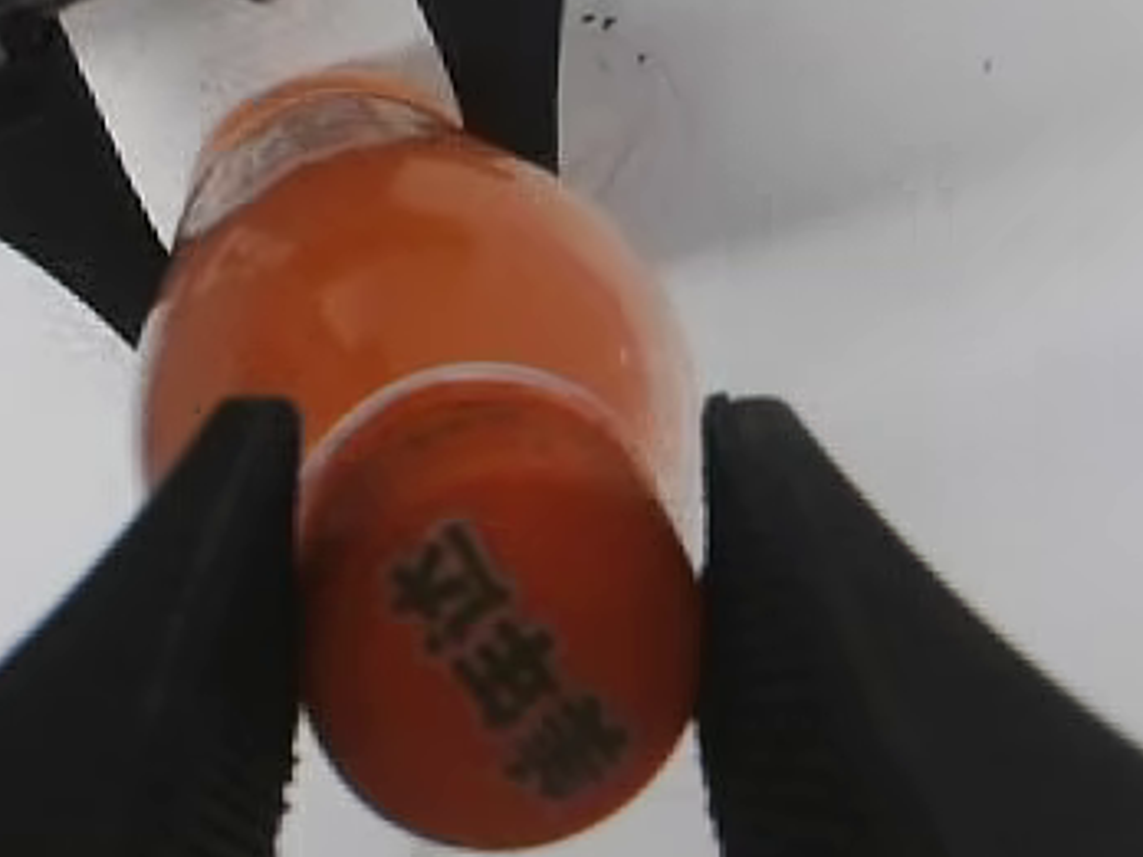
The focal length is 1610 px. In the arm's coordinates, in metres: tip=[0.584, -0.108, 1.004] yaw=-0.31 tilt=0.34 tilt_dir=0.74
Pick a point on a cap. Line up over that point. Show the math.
Cap: pixel (510, 632)
Spot straight below the gripper: (507, 535)
Offset right in the image ≈ -0.003 m
Offset up in the image ≈ -0.002 m
Image right, in the arm's axes = (cos(yaw), sin(yaw)) = (cos(-0.31), sin(-0.31)) = (0.952, -0.305)
Image up, in the arm's axes = (-sin(yaw), cos(yaw)) = (0.305, 0.952)
Move = offset right * image right + offset up * image up = -0.003 * (0.952, -0.305) + (-0.002) * (0.305, 0.952) = (-0.003, -0.001) m
Target = tip + move = (0.584, -0.108) + (-0.003, -0.001) = (0.581, -0.109) m
Length of the move = sqrt((-0.003)^2 + (-0.001)^2) = 0.003 m
Lined up before moving (within 0.02 m)? 0.003 < 0.02, so yes
